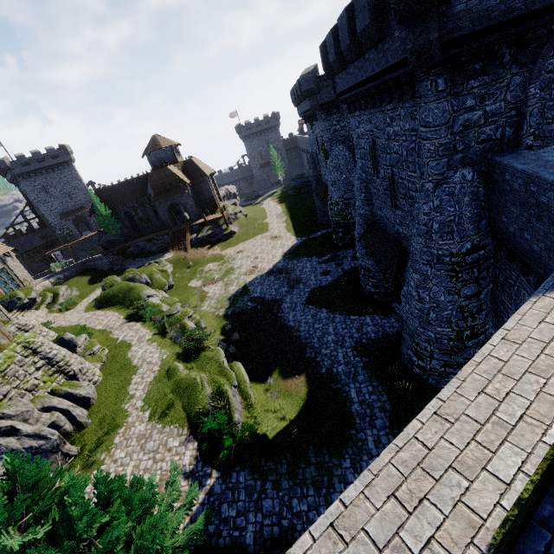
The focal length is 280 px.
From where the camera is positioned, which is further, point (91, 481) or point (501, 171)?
point (91, 481)

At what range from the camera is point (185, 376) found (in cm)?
1636

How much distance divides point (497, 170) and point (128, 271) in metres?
38.1

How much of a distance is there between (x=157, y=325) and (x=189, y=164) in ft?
109

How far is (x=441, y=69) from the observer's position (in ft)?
29.5

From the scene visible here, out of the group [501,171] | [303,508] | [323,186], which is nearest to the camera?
[501,171]

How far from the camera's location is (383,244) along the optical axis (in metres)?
16.7

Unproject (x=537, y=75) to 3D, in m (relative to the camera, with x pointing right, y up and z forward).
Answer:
(8.61, 6.64, 9.14)

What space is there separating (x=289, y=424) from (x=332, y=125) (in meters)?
26.4

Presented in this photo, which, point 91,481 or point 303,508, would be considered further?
point 91,481

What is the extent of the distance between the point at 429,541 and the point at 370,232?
17.9 meters

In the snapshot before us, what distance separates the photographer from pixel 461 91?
9289mm

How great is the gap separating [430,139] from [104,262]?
1795 inches

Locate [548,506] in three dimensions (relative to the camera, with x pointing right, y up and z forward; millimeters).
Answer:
(2847, -2411, 2906)

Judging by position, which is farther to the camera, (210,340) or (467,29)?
(210,340)

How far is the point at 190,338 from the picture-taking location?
2019 centimetres

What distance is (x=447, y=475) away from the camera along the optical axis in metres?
2.54

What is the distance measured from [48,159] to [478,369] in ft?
240

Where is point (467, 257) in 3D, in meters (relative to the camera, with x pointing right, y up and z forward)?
(7.77, 0.79, 11.27)

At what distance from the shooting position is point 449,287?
1182cm

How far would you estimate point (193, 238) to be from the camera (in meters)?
42.7

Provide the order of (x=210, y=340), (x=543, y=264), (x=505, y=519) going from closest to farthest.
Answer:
1. (x=505, y=519)
2. (x=543, y=264)
3. (x=210, y=340)

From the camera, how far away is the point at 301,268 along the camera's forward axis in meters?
29.8
